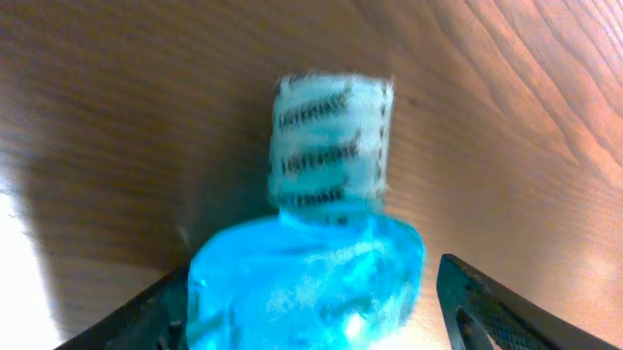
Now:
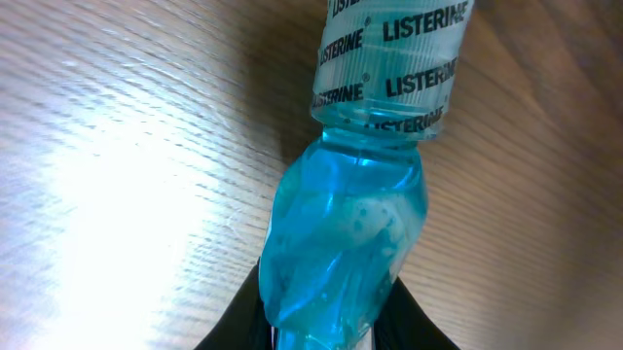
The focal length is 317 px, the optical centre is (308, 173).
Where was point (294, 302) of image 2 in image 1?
moved
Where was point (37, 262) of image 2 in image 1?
out of view
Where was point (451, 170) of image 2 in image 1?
[447, 179]
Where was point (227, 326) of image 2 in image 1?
on the gripper
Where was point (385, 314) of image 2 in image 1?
on the gripper
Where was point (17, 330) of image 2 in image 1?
out of view
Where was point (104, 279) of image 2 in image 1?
out of view
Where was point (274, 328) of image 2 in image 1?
on the gripper
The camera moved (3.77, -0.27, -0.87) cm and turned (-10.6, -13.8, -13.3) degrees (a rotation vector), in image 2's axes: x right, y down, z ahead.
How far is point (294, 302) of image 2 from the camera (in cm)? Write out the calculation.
Match in image 1: it moved, so can't triangulate
Depth ≈ 6.0 cm
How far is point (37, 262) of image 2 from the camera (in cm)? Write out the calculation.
Match in image 1: out of view, so can't triangulate
Depth ≈ 12.0 cm
